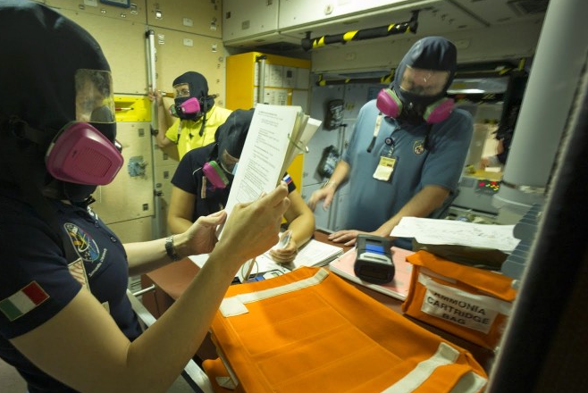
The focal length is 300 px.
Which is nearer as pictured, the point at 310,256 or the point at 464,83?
the point at 310,256

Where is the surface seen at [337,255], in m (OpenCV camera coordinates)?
(0.18, 0.30, 1.60)

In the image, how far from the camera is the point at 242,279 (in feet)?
4.11

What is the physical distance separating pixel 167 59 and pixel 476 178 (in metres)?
3.69

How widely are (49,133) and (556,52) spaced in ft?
3.75

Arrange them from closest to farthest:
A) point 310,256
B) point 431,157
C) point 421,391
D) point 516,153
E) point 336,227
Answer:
1. point 421,391
2. point 516,153
3. point 310,256
4. point 431,157
5. point 336,227

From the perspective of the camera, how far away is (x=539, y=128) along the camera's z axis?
77cm

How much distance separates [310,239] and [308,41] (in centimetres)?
265

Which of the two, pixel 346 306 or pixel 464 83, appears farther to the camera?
pixel 464 83

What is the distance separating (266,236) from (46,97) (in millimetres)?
663

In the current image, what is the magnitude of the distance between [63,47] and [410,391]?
1105 mm

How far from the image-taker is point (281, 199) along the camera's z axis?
2.95 feet

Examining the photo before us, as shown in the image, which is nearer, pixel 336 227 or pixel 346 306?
pixel 346 306

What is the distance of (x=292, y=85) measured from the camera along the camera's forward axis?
429cm

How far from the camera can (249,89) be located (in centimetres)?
399

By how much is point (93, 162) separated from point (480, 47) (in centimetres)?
361

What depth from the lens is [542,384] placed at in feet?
1.01

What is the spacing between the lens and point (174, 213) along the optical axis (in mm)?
2010

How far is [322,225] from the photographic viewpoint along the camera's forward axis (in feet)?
17.8

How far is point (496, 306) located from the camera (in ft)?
3.09

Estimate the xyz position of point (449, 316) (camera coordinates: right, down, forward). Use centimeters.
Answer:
(43, 36, 102)

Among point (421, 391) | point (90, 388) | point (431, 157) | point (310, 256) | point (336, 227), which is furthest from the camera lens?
point (336, 227)

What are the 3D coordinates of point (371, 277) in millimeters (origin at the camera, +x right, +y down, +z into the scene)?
(273, 324, 1291)
